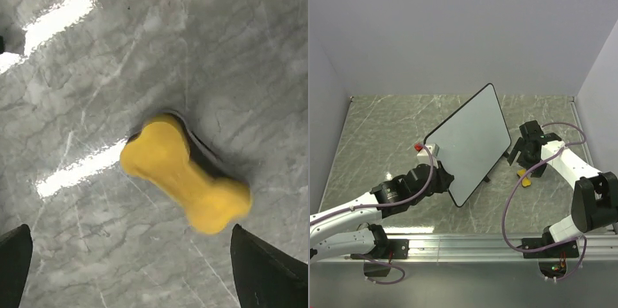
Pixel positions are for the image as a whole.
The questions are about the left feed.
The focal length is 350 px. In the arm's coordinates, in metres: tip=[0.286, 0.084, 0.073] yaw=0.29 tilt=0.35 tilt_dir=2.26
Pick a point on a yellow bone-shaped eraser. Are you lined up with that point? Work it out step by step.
Yellow bone-shaped eraser: pixel (186, 175)
Going straight down, the gripper lands at: (144, 183)
Offset right in the picture ≈ 0.022 m
Offset up in the picture ≈ 0.007 m
Picture right, in the arm's axes = (cos(yaw), sin(yaw)) = (cos(0.29), sin(0.29)) = (0.958, 0.286)
Picture up, in the arm's axes = (-sin(yaw), cos(yaw)) = (-0.286, 0.958)
Move = offset right · picture right + offset up · picture up = 0.022 · (0.958, 0.286) + 0.007 · (-0.286, 0.958) = (0.019, 0.013) m
New position = tip + move = (0.286, 0.084) + (0.019, 0.013) = (0.305, 0.097) m
Distance to move = √(0.019² + 0.013²) = 0.023 m
Lined up (within 0.02 m)? 0.023 ≥ 0.02, so no
